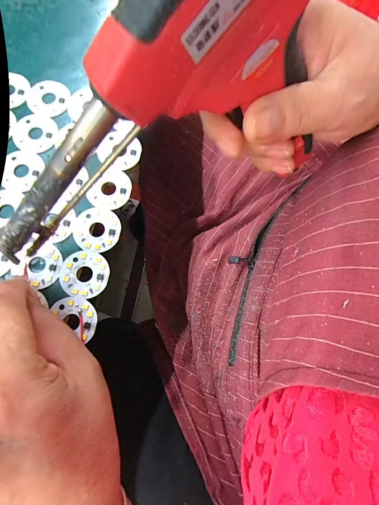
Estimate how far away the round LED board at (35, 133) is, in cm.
18.7
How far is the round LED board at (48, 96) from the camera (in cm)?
19.4
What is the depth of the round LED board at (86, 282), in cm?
16.8
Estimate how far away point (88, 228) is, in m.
0.173
